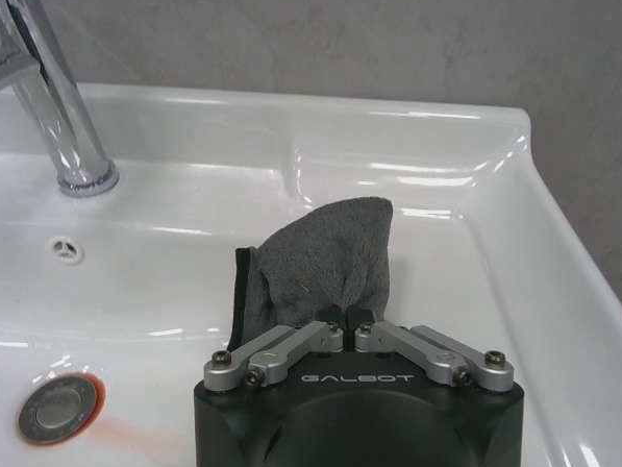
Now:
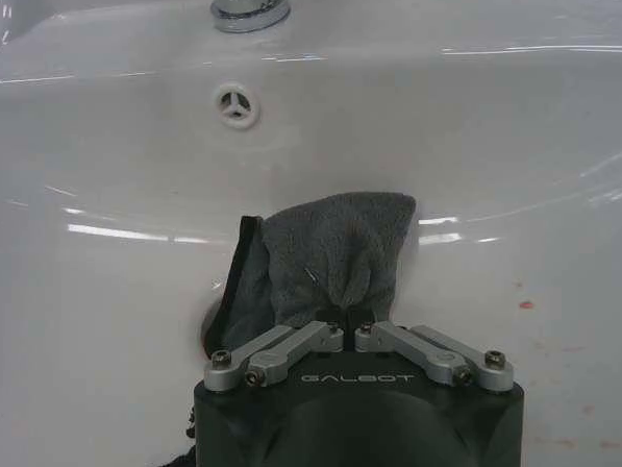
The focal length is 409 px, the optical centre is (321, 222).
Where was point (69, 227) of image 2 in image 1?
out of view
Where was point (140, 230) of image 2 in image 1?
out of view
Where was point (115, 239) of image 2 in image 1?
out of view
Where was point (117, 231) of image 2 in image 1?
out of view
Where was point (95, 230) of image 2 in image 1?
out of view
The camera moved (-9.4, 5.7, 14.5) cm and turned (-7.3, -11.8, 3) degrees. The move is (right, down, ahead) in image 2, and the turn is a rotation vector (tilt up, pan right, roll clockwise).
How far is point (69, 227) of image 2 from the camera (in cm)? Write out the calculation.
In image 1: out of view, so can't triangulate
Depth ≈ 31.1 cm
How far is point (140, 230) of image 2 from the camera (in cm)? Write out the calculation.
In image 1: out of view, so can't triangulate
Depth ≈ 30.7 cm
